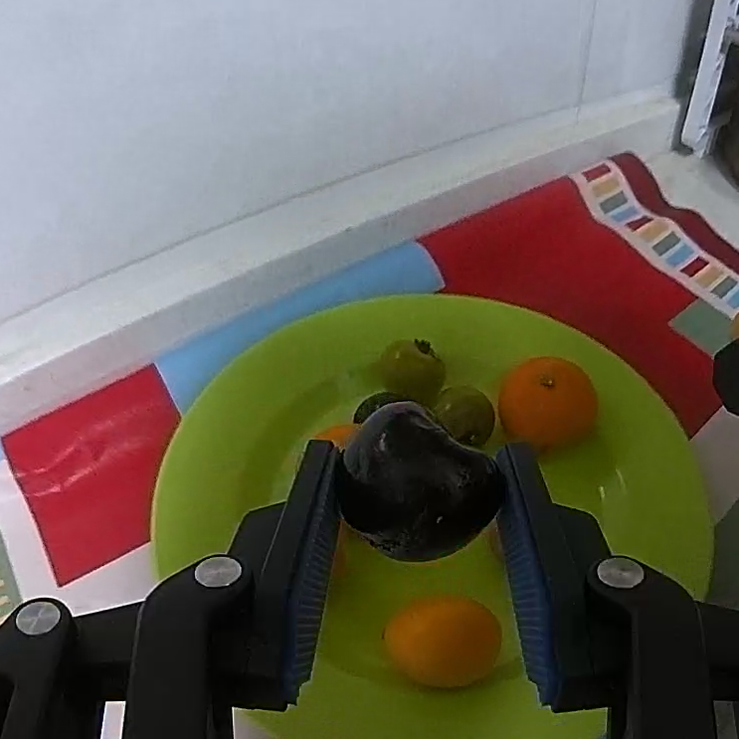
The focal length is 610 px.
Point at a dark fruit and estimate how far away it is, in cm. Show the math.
Location: (416, 491)
Endpoints: (349, 440), (476, 535)
Size in the image = sqrt((476 - 349)^2 + (535 - 440)^2) = 159 px
Physical size: about 2.8 cm
Distance from the camera = focal length * physical size / size in the image = 610 * 2.8 / 159 = 10.7 cm
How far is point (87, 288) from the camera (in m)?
0.246
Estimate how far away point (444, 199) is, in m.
0.341
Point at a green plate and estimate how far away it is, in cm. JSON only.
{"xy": [361, 716], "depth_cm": 16.2}
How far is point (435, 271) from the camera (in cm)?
32.9
